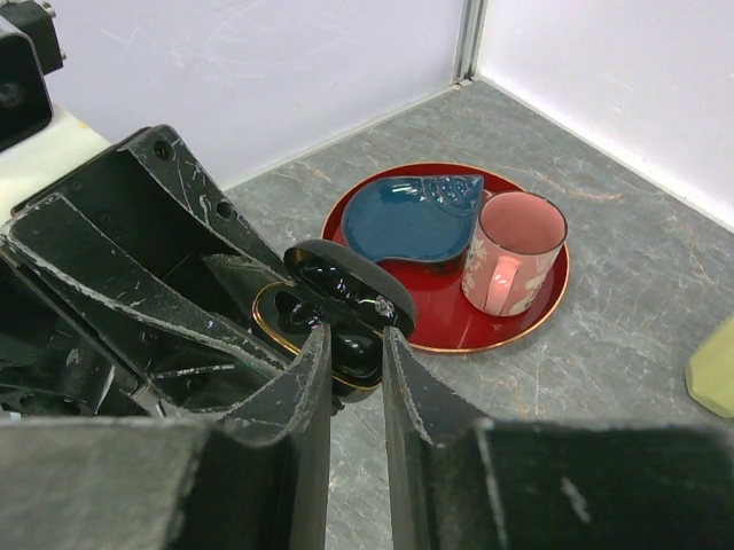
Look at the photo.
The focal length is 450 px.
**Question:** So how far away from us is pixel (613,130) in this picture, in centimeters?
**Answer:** 69.1 centimeters from the camera.

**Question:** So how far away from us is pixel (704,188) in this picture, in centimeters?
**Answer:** 62.0 centimeters from the camera.

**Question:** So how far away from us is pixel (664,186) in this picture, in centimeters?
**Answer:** 64.3 centimeters from the camera.

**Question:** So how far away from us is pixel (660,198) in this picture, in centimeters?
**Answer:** 62.6 centimeters from the camera.

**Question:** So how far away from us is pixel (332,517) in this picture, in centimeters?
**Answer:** 6.1 centimeters from the camera.

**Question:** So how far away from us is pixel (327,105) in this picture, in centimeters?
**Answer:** 75.3 centimeters from the camera.

